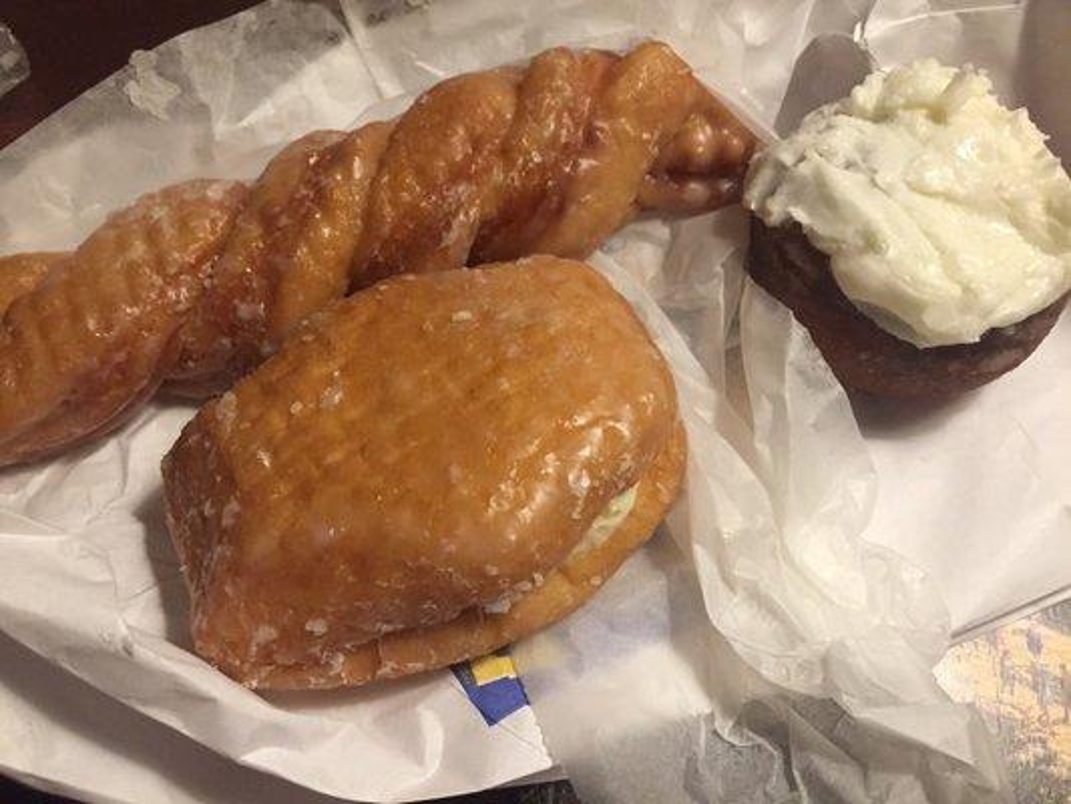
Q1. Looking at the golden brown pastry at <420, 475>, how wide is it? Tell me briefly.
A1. Edge to edge, the golden brown pastry at <420, 475> spans 8.0 cm.

